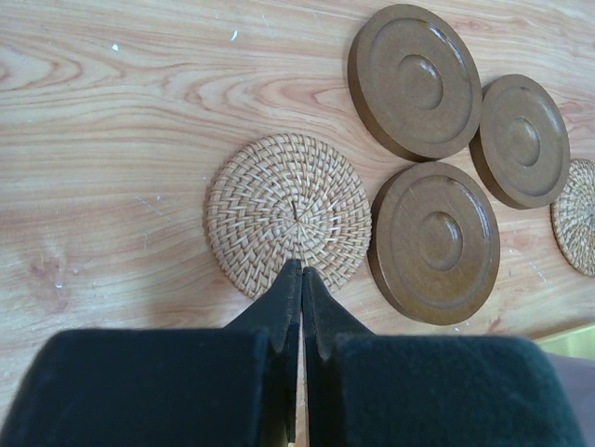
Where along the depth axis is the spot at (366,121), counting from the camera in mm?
234 mm from the camera.
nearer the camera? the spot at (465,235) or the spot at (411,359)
The spot at (411,359).
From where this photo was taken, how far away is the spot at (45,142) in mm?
Close to 165 mm.
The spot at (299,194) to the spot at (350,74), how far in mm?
Approximately 88 mm.
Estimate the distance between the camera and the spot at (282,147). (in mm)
The depth is 208 mm.
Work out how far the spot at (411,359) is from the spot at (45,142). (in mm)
That's roughly 191 mm.
